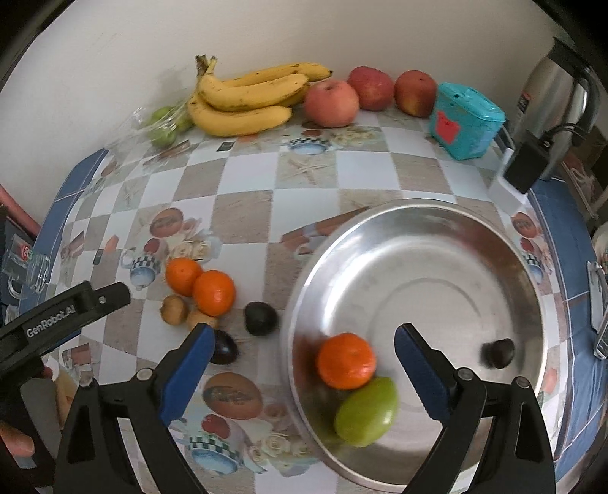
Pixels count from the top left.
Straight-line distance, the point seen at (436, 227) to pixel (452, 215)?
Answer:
1.9 cm
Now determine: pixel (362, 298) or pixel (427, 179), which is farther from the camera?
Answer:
pixel (427, 179)
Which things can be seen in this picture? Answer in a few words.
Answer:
Bananas, red and orange fruits, green fruits, dark round items, metal dish, teal container, metal jug, gripper.
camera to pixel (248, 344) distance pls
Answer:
17.5 cm
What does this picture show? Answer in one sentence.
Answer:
A gripper is held over a table with a checkered, patterned cover, where fruits and other items sit around and inside a round metal dish.
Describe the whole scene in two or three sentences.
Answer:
A table with a checkered, food-patterned cover stands against a pale wall, with bananas, reddish fruits, a teal container and a metal jug along the back. A wide, shiny metal dish on the right holds an orange fruit, a green fruit and a small dark item, while more orange fruits and small brown and dark items lie on the cover to its left. Black gripper fingers with blue pads reach in from the bottom of the view.
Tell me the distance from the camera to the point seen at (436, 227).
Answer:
18.0 cm
